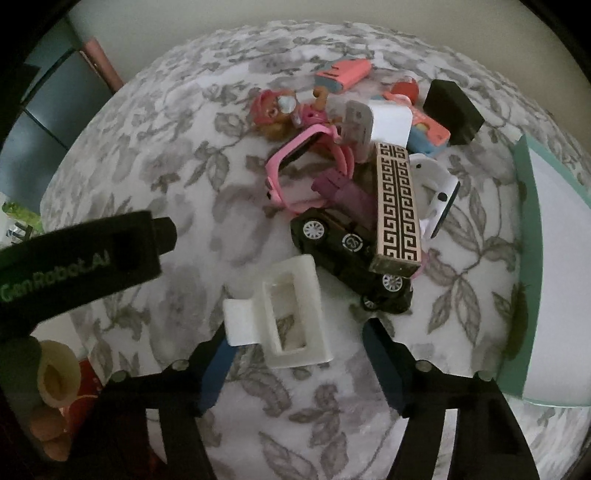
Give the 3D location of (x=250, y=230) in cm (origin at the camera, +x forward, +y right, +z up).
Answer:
(14.6, -3.2, 1.9)

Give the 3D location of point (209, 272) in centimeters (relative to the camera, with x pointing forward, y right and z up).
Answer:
(14.2, -5.9, -0.8)

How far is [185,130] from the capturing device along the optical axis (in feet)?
0.637

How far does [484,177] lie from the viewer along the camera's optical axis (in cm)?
13.3

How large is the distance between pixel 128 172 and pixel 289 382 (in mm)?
269

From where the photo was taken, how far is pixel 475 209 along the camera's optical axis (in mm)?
128

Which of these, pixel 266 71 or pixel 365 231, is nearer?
pixel 365 231

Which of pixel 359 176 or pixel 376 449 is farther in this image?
pixel 359 176

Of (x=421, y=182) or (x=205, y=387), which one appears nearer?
(x=205, y=387)

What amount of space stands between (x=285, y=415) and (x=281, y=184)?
0.492 ft

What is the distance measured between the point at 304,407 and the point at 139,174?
260 mm

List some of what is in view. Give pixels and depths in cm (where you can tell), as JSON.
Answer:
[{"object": "white hair clip", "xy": [288, 314], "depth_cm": 12.8}, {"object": "floral blanket", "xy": [155, 177], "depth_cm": 17.9}, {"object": "black toy car", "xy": [344, 251], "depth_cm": 10.3}, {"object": "black block", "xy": [453, 111], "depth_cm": 12.2}, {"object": "pink cap", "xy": [258, 107], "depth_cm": 14.6}, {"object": "pink watch", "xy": [296, 163]}]

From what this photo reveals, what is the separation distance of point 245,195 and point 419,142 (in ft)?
0.436

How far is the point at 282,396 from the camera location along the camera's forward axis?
0.114m

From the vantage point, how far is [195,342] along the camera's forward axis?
0.426 feet

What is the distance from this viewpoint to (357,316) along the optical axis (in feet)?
0.402

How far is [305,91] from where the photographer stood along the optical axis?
18.5 centimetres

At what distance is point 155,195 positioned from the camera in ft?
0.565
